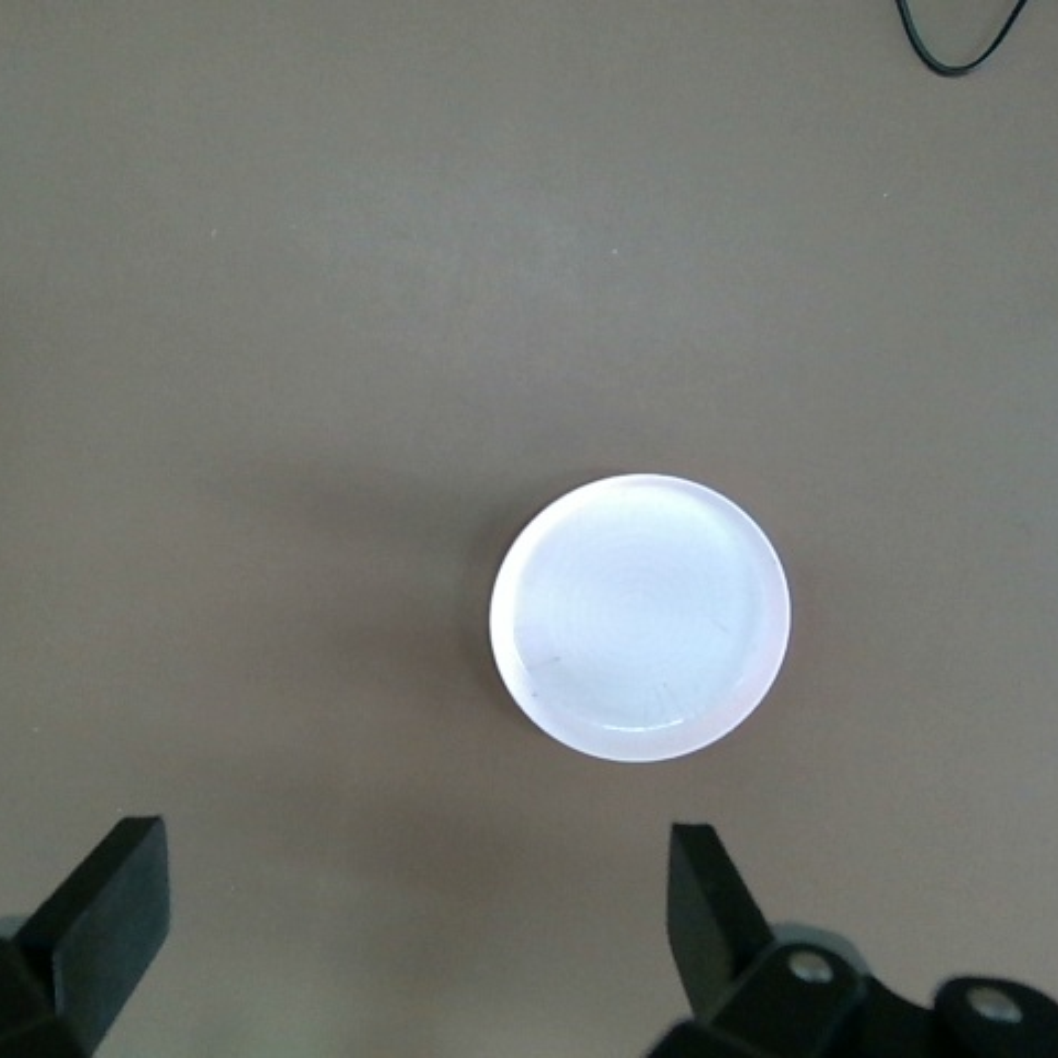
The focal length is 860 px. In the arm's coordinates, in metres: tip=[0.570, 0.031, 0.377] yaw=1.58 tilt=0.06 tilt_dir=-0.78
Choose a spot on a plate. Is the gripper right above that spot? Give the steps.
Plate: pixel (642, 605)
Spot straight below the gripper: (486, 532)
Error right in the picture ≈ 0.098 m
Error up in the picture ≈ -0.047 m
Picture right, in the arm's axes = (cos(yaw), sin(yaw)) = (cos(1.58), sin(1.58)) = (-0.009, 1.000)
Picture up, in the arm's axes = (-sin(yaw), cos(yaw)) = (-1.000, -0.009)
Move = error right × picture right + error up × picture up = 0.098 × (-0.009, 1.000) + (-0.047) × (-1.000, -0.009) = (0.046, 0.098) m
Target = tip + move = (0.570, 0.031) + (0.046, 0.098) = (0.616, 0.129) m
Distance to move = √(0.046² + 0.098²) = 0.108 m
Lined up (within 0.02 m)? 0.108 ≥ 0.02, so no
